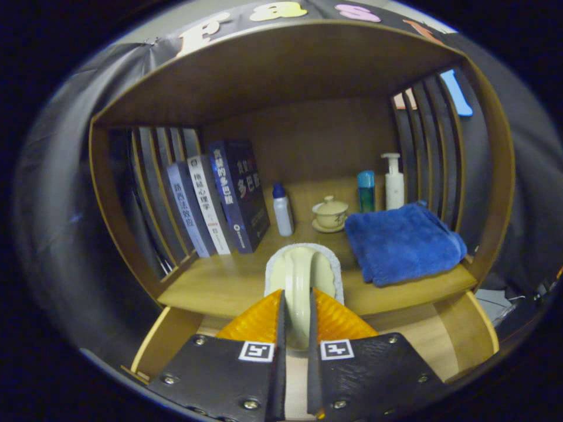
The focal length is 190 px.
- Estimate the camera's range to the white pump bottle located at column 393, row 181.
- Depth: 37.2 centimeters.
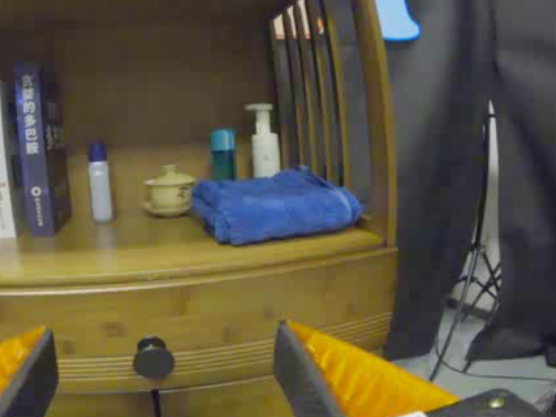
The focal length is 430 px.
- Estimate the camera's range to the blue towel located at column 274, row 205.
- Depth: 48.8 centimeters.
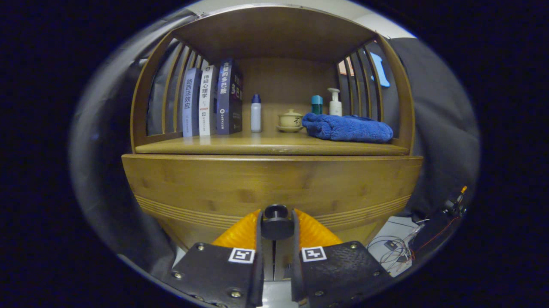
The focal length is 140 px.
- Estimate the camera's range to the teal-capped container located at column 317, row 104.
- Depth: 40.8 centimeters.
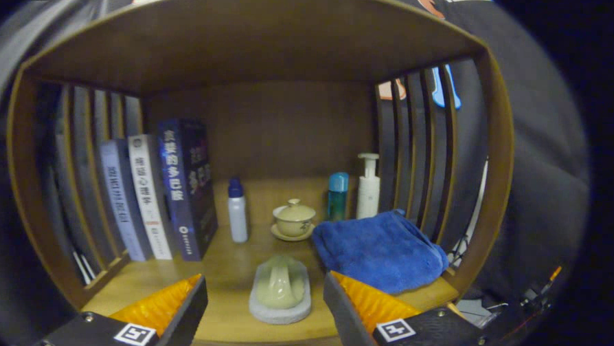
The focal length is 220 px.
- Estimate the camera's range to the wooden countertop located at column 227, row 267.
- Depth: 31.5 centimeters.
